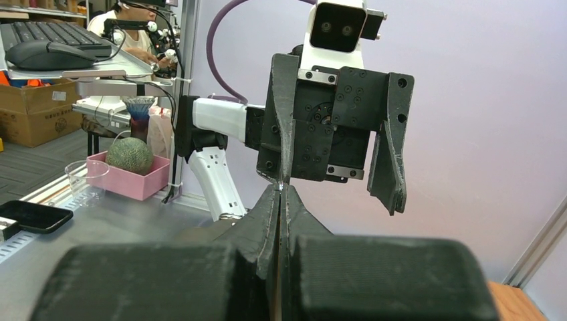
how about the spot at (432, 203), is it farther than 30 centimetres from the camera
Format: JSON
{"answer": true}

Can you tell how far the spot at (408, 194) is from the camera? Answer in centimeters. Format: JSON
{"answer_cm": 77.1}

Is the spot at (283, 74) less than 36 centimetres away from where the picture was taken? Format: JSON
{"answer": true}

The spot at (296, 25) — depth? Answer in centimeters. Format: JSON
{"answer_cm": 65.2}

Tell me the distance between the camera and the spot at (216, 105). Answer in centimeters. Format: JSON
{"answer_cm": 48.4}

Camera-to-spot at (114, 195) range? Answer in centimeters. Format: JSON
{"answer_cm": 76.1}

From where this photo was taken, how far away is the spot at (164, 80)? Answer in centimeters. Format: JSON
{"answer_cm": 69.5}

